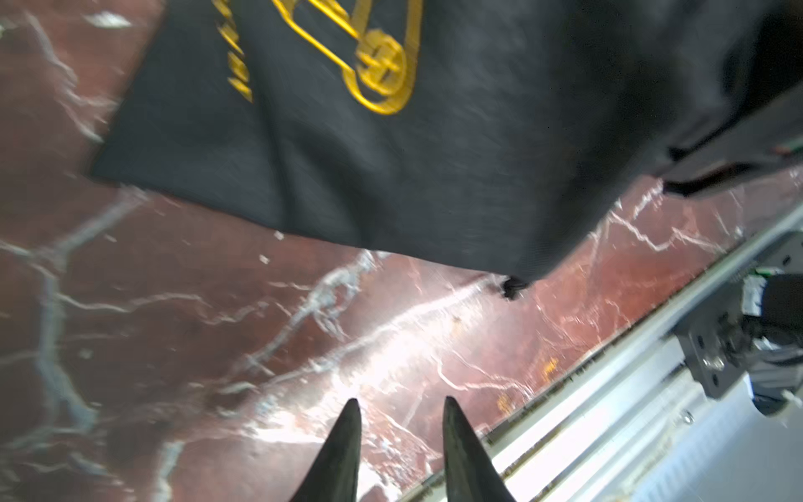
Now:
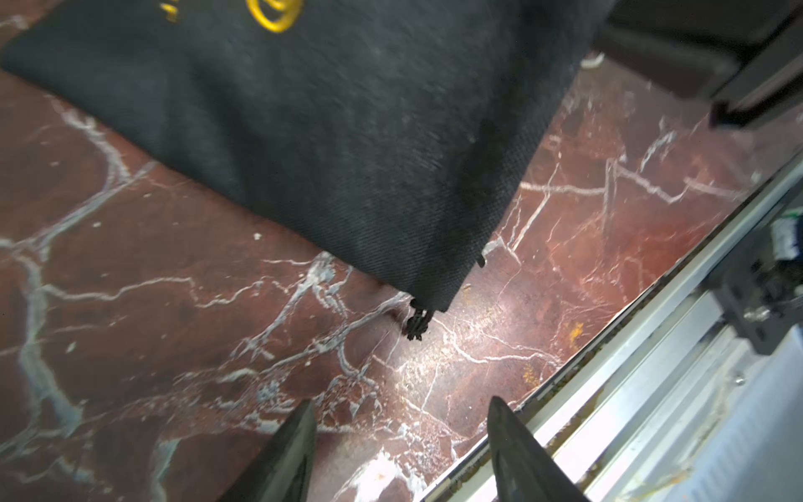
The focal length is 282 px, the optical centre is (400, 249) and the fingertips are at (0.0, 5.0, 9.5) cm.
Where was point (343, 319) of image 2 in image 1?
[340, 343]
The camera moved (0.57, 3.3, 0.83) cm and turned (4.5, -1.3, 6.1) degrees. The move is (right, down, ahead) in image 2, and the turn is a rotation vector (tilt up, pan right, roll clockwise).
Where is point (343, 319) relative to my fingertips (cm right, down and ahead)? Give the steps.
In image 1: (340, 343)
Lens distortion: small
Without the rotation = (340, 343) rotated by (-4.5, 1.3, -6.1) degrees = (357, 374)
Disparity in y = 374 - 319 = 55 px
Pixels from centre = 374 - 249 = 125 px
Depth = (focal length * move down - pixels from centre * move ahead) / disparity = (282 * 3.3 - 125 * 0.83) / 55 = (930.6 - 103.75) / 55 = 826.85 / 55 = 15.0 cm
Right of the camera: about -3.0 cm
Down from the camera: about 3.5 cm
From the fingertips = (right, down, depth) - fingertips = (-3.0, 3.5, 15.0) - (0.0, 5.0, 9.5) = (-3.0, -1.5, 5.5) cm
If I closed now, would that point be between the fingertips? no
